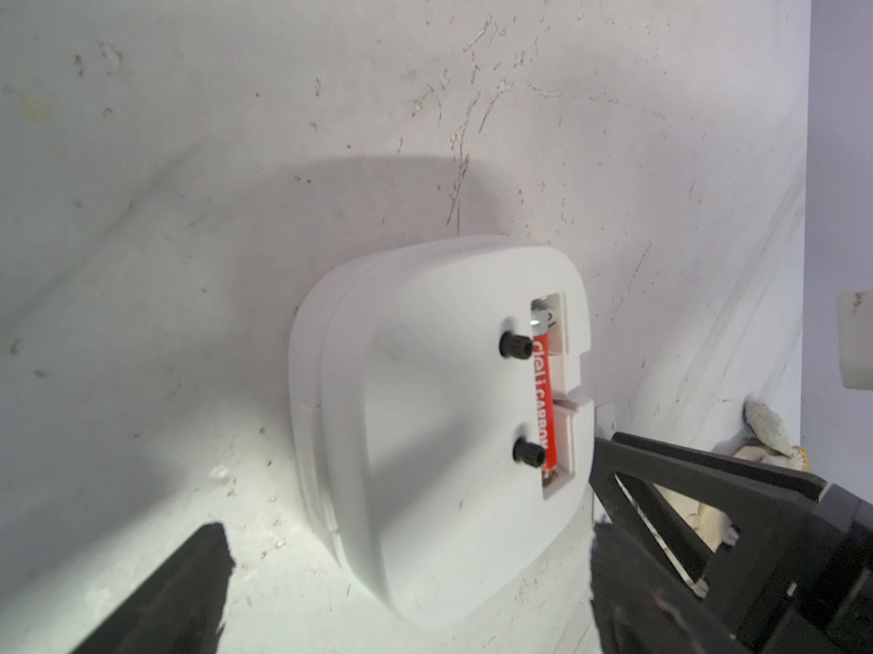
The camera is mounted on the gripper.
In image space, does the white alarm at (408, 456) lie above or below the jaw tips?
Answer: Above.
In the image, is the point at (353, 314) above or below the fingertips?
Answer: Above.
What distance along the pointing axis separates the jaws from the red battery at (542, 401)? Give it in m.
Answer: Around 0.045 metres.
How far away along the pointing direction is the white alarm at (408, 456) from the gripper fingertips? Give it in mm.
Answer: Around 13 millimetres.
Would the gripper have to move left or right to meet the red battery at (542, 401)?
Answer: Right.
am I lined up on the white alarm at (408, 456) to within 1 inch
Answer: Yes.
